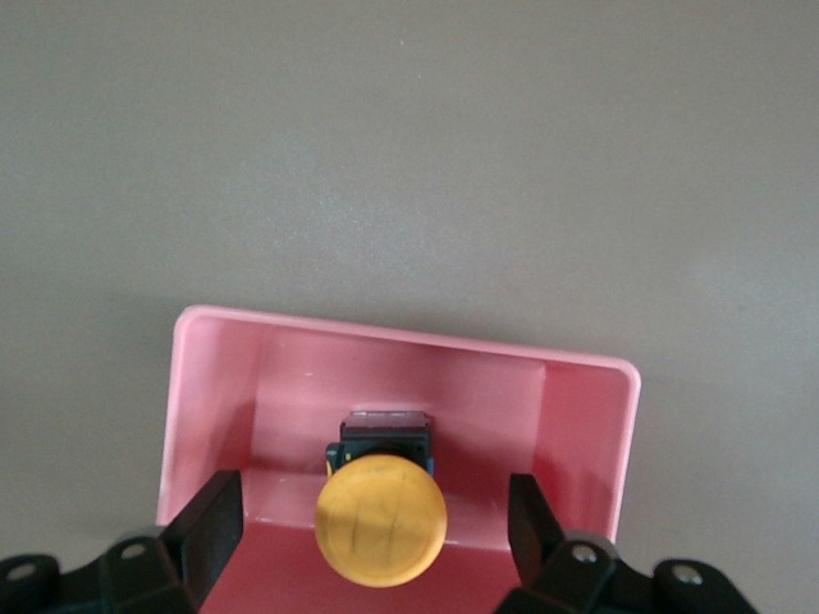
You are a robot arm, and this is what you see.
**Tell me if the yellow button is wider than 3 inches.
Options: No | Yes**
No

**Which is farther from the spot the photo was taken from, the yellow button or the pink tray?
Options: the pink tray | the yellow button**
the pink tray

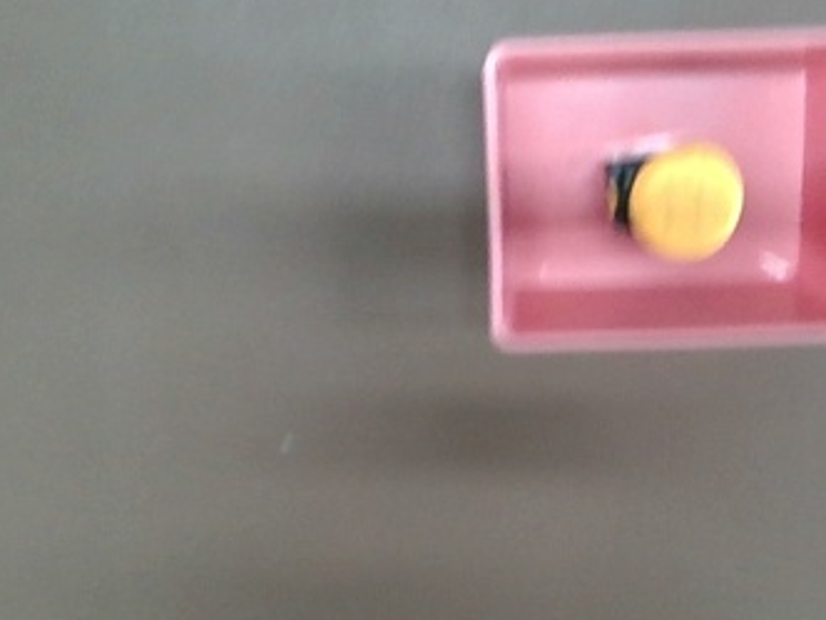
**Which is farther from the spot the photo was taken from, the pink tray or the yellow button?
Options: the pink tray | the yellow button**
the pink tray

